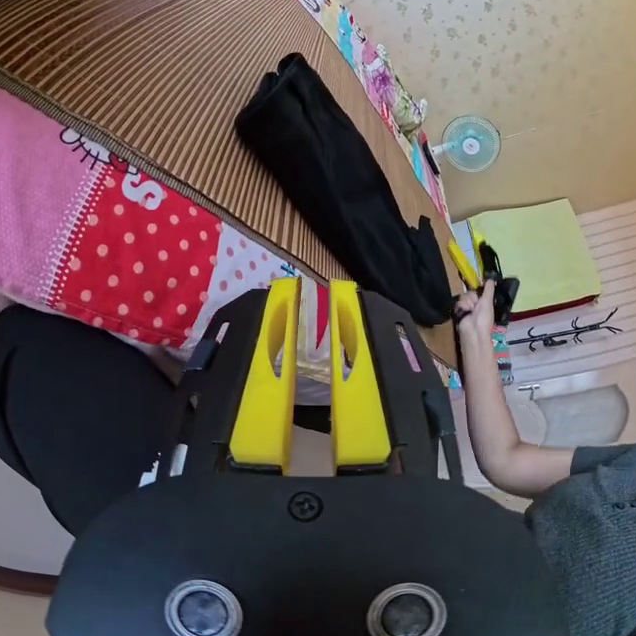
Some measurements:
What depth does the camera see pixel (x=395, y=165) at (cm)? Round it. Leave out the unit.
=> 79
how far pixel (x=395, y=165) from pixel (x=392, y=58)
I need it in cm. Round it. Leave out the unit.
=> 94
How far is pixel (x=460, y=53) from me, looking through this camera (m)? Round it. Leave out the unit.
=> 0.95
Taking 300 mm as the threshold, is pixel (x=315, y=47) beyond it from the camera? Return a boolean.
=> True
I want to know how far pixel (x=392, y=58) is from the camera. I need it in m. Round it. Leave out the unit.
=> 1.06
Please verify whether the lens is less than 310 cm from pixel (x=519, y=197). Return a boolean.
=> True
